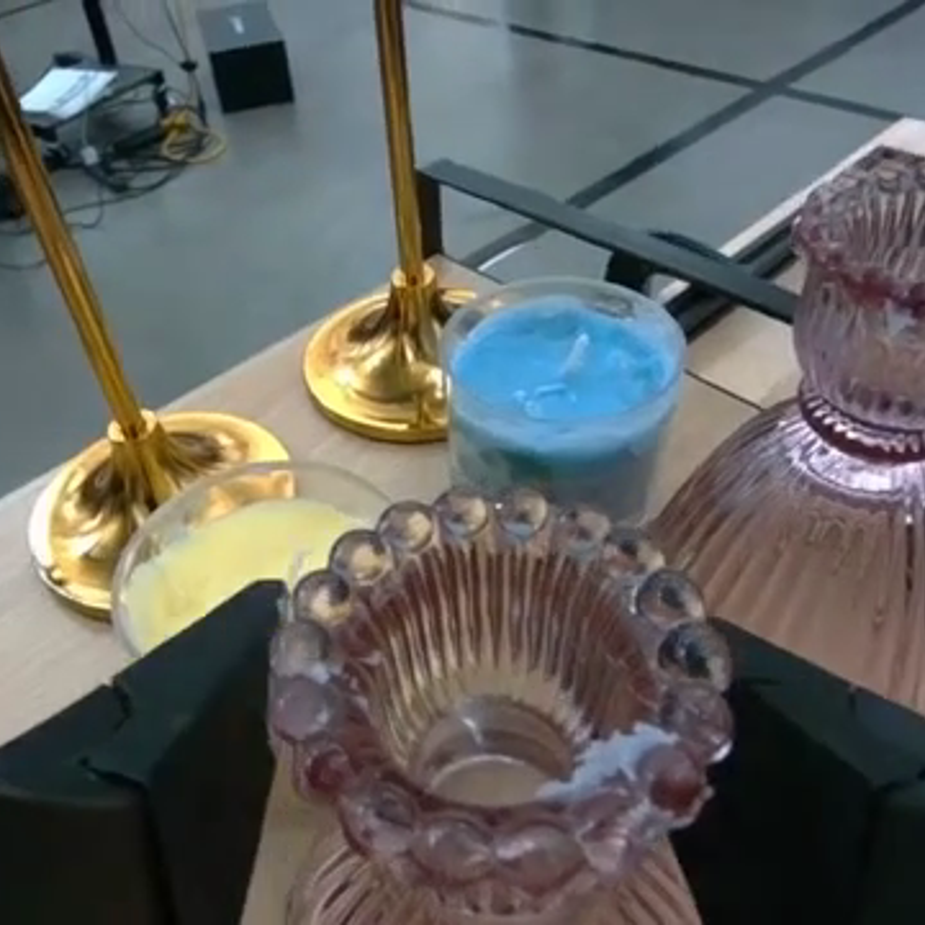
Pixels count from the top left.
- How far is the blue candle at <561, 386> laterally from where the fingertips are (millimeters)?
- 30 mm right.
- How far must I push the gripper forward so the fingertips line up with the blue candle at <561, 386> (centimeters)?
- Approximately 8.1 cm.
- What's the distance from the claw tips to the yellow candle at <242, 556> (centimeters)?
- Approximately 5.7 cm.
